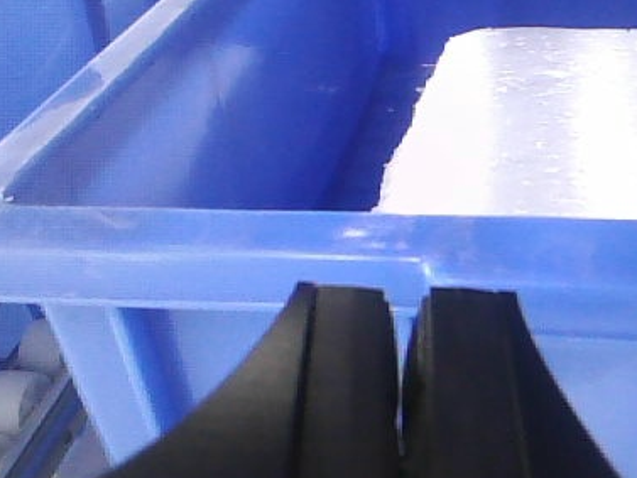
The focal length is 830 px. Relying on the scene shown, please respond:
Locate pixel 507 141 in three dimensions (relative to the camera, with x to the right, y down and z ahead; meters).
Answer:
(0.087, -0.045, 0.375)

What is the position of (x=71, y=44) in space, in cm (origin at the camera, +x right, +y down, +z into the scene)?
(-14.6, -11.6, 50.2)

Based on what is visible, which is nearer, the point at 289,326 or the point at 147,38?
the point at 289,326

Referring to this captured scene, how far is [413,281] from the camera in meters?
0.154

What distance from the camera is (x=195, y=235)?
0.566 feet

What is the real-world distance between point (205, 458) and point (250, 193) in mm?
278

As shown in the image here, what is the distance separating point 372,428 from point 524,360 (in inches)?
0.82

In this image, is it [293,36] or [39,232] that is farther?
[293,36]

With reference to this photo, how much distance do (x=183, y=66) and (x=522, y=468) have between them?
9.13 inches

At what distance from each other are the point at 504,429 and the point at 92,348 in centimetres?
14.5

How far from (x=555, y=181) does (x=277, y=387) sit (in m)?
0.270

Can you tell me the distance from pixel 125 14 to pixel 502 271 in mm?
467

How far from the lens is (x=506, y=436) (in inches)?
3.32

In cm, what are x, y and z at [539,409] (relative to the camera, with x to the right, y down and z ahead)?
(2.4, 1.8, 8.9)

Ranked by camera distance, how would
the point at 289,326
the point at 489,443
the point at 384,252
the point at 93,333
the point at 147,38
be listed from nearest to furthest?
the point at 489,443 → the point at 289,326 → the point at 384,252 → the point at 93,333 → the point at 147,38

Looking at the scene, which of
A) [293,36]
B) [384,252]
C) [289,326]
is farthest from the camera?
[293,36]

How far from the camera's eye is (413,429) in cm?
9.2

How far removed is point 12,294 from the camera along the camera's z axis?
197 millimetres

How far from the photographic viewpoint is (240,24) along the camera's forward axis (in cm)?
33.9

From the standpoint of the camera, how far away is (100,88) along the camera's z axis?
0.791 ft

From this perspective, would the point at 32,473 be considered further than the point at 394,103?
No

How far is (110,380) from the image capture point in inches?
8.62

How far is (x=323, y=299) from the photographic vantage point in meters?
0.112
